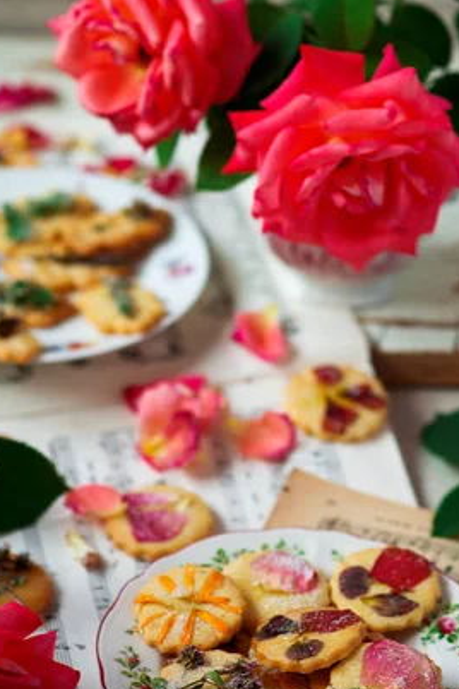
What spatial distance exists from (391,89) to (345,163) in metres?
0.07

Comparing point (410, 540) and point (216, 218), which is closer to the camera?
point (410, 540)

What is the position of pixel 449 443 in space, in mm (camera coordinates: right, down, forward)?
(193, 86, 1132)

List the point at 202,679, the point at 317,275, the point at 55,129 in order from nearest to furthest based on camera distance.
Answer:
1. the point at 202,679
2. the point at 317,275
3. the point at 55,129

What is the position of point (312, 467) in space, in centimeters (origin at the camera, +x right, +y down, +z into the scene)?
(7, 11, 112)

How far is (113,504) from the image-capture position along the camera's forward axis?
1050 millimetres

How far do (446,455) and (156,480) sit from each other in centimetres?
25

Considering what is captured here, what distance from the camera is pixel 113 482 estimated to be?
1100mm

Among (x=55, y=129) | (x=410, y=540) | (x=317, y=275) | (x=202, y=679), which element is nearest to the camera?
(x=202, y=679)

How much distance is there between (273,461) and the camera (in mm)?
1126

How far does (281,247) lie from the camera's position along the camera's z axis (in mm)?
1234

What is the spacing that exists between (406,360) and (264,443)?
198 millimetres

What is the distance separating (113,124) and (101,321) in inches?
8.0

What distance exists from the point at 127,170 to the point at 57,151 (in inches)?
4.3

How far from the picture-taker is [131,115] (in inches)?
42.9

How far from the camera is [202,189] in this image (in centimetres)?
114

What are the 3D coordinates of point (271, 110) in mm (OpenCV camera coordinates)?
(33, -183, 1004)

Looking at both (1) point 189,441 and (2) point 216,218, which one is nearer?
(1) point 189,441

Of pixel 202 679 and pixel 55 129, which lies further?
pixel 55 129

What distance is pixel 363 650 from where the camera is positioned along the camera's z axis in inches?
32.7

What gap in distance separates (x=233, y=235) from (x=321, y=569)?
581 millimetres

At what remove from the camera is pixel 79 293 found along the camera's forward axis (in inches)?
50.7

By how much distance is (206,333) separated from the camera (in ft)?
4.22
